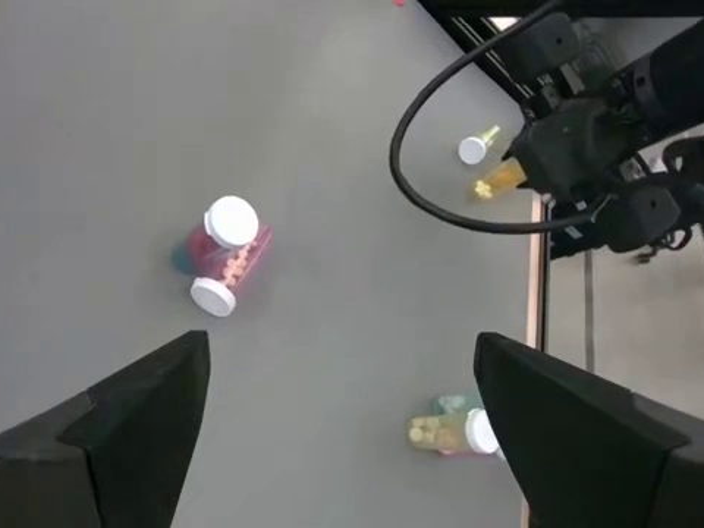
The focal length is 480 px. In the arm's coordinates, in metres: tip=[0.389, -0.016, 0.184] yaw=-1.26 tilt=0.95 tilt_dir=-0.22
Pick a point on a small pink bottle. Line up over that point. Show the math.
Small pink bottle: at (228, 242)
Where the gripper would land: (126, 425)
Gap right in the image ≈ 0.017 m
Gap up in the image ≈ 0.081 m
Image right, in the arm's axes = (cos(yaw), sin(yaw)) = (cos(-1.26), sin(-1.26)) = (0.306, -0.952)
Image up, in the arm's axes = (-sin(yaw), cos(yaw)) = (0.952, 0.306)
Move = gap right × image right + gap up × image up = 0.017 × (0.306, -0.952) + 0.081 × (0.952, 0.306) = (0.082, 0.009) m
Goal = tip + move = (0.389, -0.016) + (0.082, 0.009) = (0.471, -0.007) m
Distance to move = √(0.082² + 0.009²) = 0.082 m
Lined up to begin with (within 0.02 m)? 0.082 ≥ 0.02, so no
